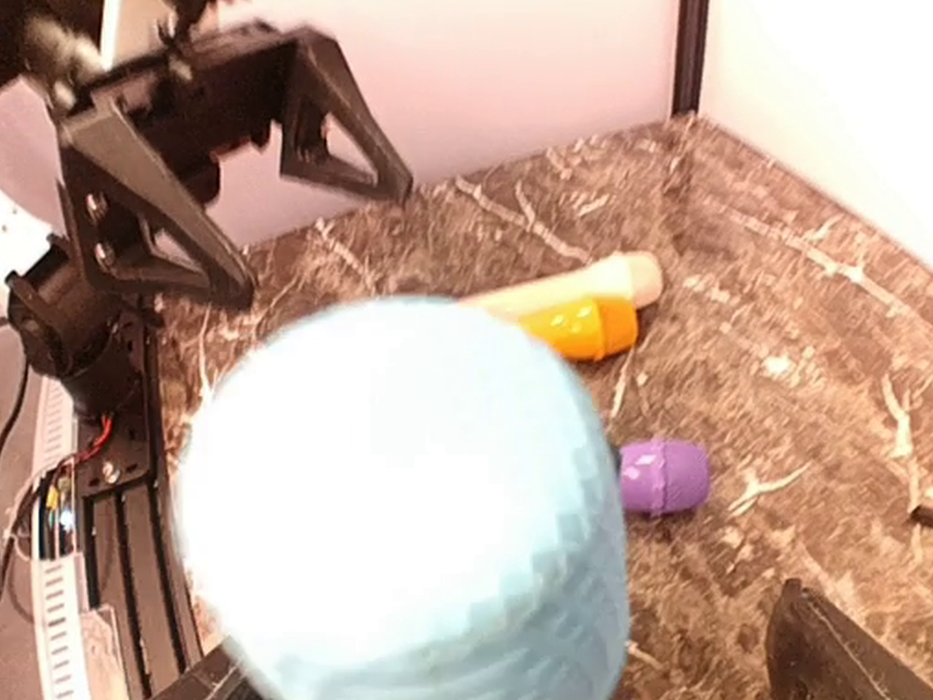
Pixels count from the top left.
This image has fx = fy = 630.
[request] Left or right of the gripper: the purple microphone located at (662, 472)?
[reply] right
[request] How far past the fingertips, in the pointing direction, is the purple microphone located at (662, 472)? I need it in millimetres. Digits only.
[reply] 220
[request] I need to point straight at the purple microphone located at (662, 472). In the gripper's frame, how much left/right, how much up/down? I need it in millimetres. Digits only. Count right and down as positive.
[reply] [67, 153]
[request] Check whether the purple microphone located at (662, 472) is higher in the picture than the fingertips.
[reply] yes
